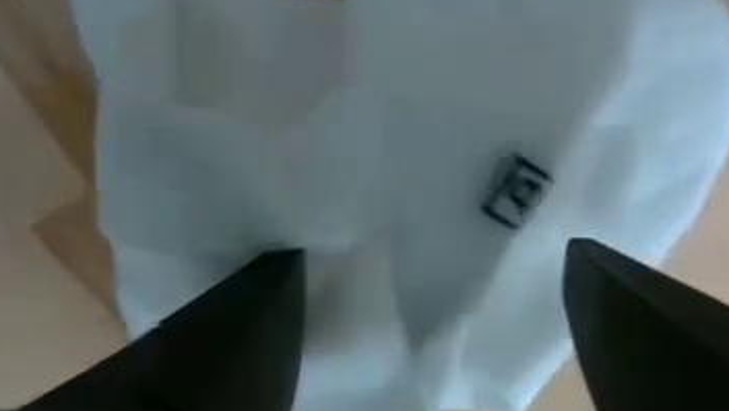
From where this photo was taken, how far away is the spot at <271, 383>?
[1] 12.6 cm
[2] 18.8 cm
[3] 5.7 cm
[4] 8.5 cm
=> 4
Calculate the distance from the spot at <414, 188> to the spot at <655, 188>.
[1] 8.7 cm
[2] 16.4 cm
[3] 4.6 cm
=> 3
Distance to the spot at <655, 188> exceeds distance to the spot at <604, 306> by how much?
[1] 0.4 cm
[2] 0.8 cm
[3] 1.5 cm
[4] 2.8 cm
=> 4
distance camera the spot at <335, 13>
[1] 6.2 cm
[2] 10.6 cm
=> 2
